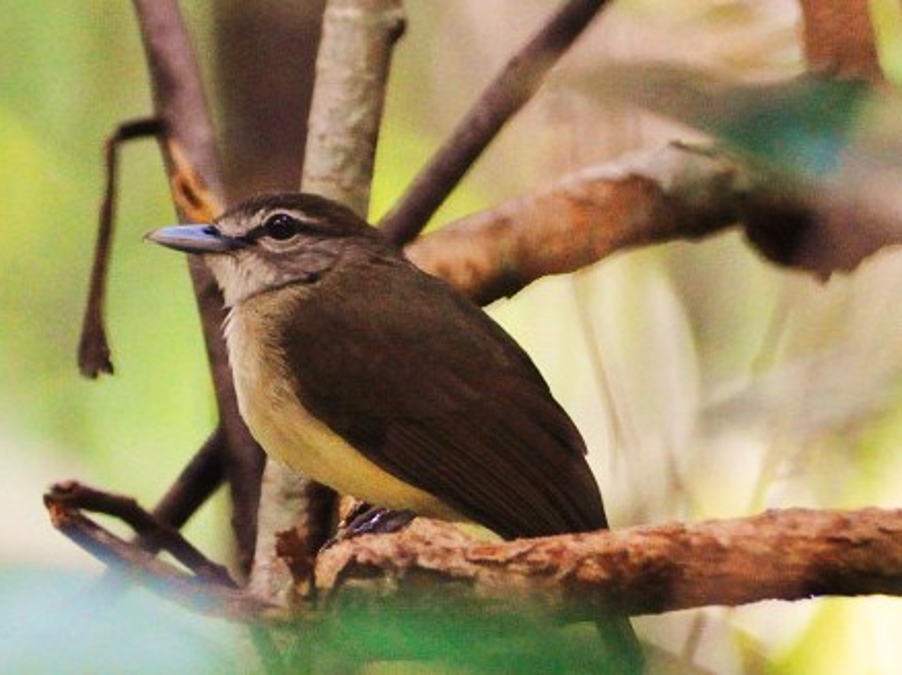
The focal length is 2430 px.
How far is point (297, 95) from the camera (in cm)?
66.7
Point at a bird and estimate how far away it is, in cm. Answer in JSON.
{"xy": [392, 377], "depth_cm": 57.5}
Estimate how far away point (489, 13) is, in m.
0.696
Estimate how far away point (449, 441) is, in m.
0.560
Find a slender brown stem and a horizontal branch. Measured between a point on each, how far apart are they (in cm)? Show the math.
Slender brown stem: pixel (101, 252), depth ~ 53.9 cm
Horizontal branch: pixel (647, 219), depth ~ 56.4 cm
Difference in the image plane ~ 12.5 cm
Depth difference = 56.4 - 53.9 = 2.5 cm
Total distance = sqrt(difference in the image plane**2 + depth difference**2) = sqrt(12.5**2 + 2.5**2) = 12.7 cm
